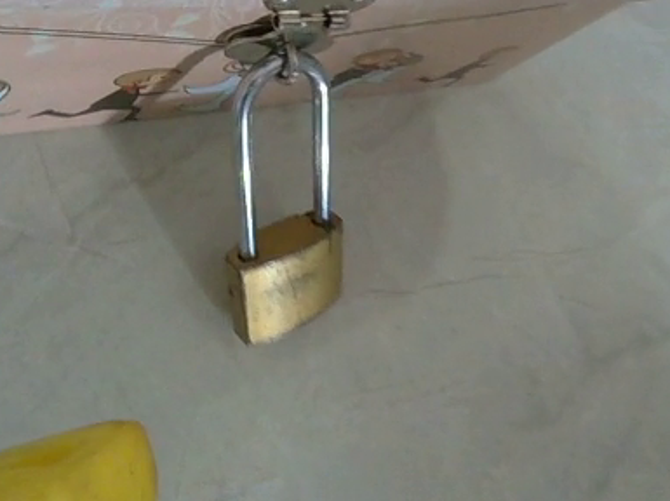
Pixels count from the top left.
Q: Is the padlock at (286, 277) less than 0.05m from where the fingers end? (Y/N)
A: N
